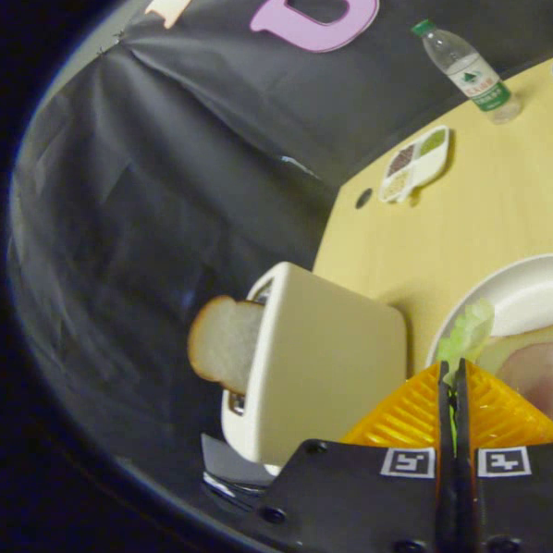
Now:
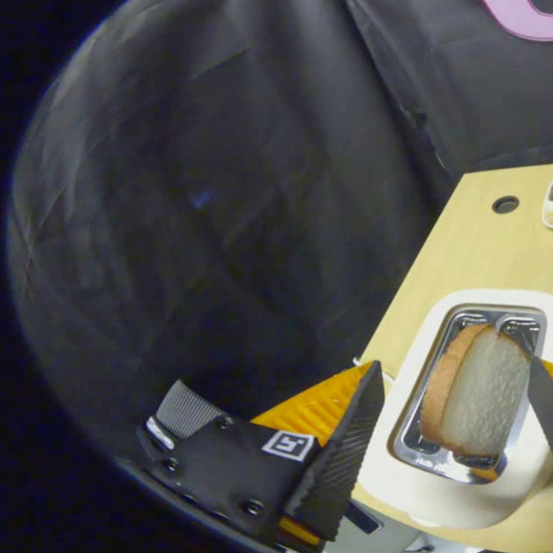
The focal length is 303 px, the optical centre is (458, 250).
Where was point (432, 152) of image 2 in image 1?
[314, 178]
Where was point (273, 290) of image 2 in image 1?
hidden
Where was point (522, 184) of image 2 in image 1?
[375, 174]
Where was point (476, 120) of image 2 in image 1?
[329, 137]
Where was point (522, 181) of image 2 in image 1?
[376, 171]
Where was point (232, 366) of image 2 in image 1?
hidden
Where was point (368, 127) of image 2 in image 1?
[246, 183]
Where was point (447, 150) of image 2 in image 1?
[319, 173]
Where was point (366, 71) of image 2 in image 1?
[225, 141]
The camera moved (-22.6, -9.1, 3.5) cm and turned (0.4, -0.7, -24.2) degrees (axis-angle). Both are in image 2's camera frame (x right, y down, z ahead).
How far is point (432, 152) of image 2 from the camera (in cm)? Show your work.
Same point in image 1: (314, 178)
Lens distortion: too large to triangulate
Estimated depth ~ 80.5 cm
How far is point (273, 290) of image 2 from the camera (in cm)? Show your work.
Same point in image 1: hidden, so can't triangulate
Estimated depth ~ 58.0 cm
